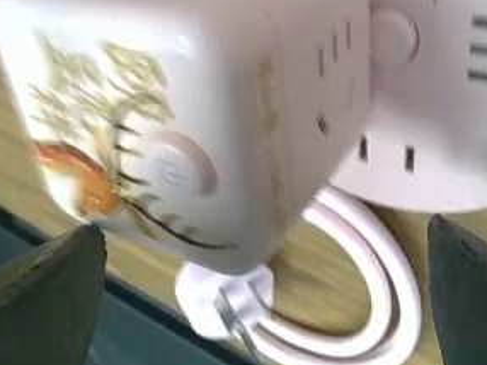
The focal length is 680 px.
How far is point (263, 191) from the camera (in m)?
0.120
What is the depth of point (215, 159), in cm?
11.4
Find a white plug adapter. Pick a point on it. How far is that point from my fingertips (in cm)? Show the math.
Where the fingertips would meet: at (264, 237), depth ≈ 14.9 cm
White plug adapter: at (188, 55), depth ≈ 10.5 cm
Ahead = object depth − fingertip depth = 10.5 − 14.9 = -4.4 cm
Right of the fingertips ≈ -1.0 cm
Down from the fingertips ≈ -3.4 cm
Straight-line distance = √(ahead² + right² + down²) = √((-4.4)² + (-1.0)² + (-3.4)²) = 5.6 cm
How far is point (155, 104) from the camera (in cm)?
11.3
